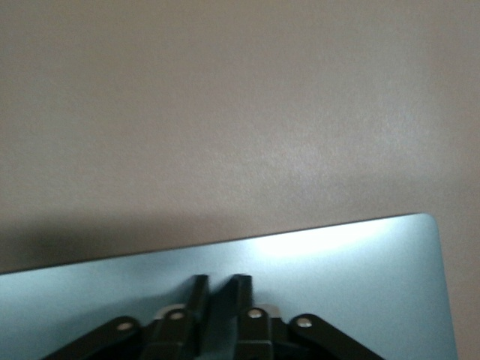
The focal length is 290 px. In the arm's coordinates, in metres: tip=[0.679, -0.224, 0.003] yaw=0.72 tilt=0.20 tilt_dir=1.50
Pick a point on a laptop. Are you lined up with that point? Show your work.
Laptop: pixel (369, 277)
Spot straight below the gripper: (223, 291)
Offset right in the picture ≈ 0.092 m
Offset up in the picture ≈ 0.002 m
Picture right, in the arm's axes = (cos(yaw), sin(yaw)) = (cos(0.72), sin(0.72)) = (0.752, 0.659)
Picture up, in the arm's axes = (-sin(yaw), cos(yaw)) = (-0.659, 0.752)
Move = offset right × picture right + offset up × picture up = 0.092 × (0.752, 0.659) + 0.002 × (-0.659, 0.752) = (0.068, 0.062) m
Goal = tip + move = (0.679, -0.224) + (0.068, 0.062) = (0.747, -0.162) m
Distance to move = √(0.068² + 0.062²) = 0.092 m
Lined up (within 0.02 m)? 0.092 ≥ 0.02, so no
